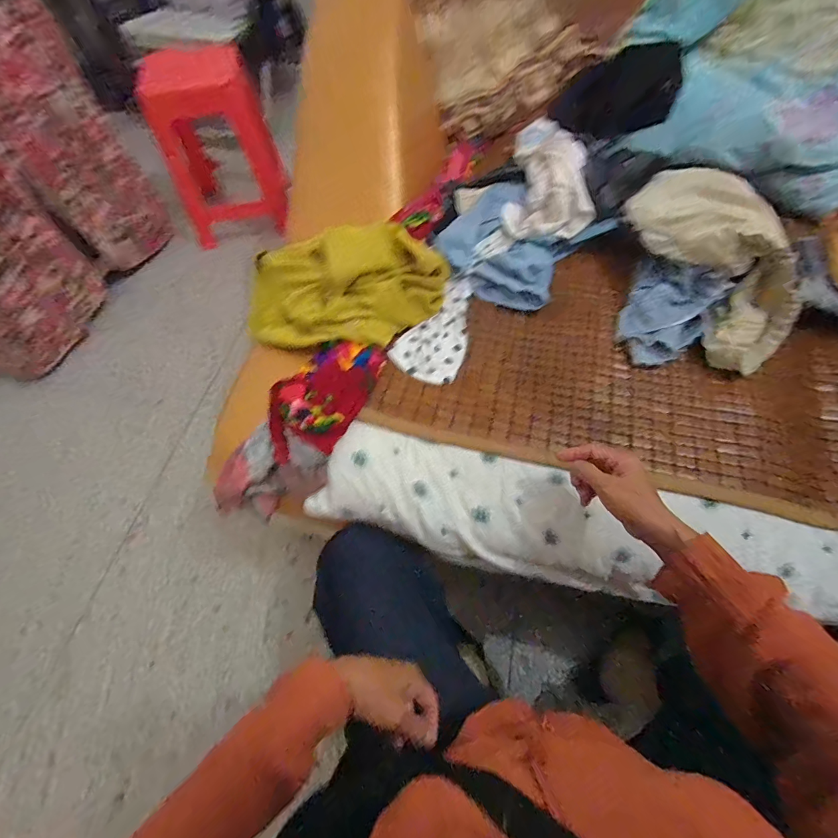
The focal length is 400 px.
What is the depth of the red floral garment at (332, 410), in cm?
59.3
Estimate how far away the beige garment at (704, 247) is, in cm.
58.2
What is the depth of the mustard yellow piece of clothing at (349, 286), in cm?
65.6
